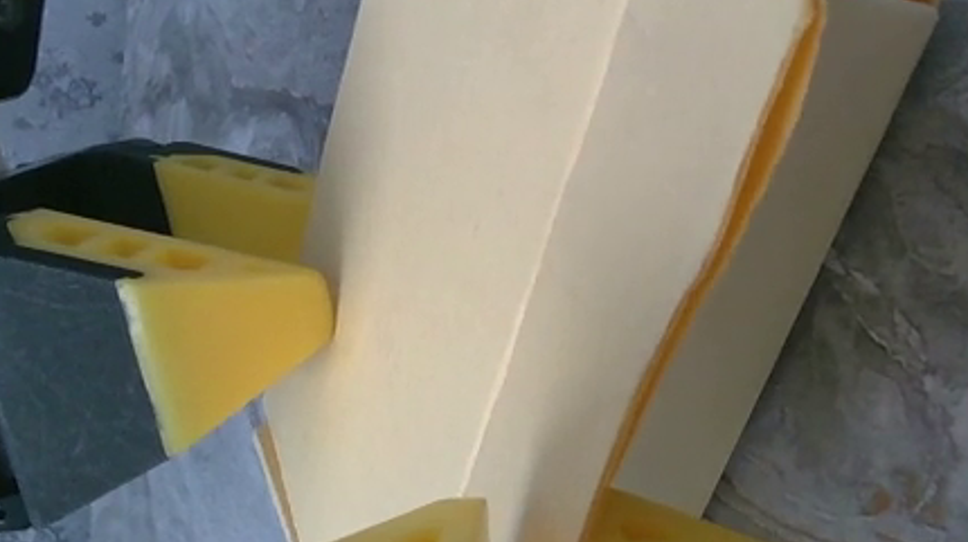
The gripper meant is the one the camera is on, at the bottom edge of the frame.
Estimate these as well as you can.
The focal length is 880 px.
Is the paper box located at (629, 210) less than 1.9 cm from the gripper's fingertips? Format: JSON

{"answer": false}

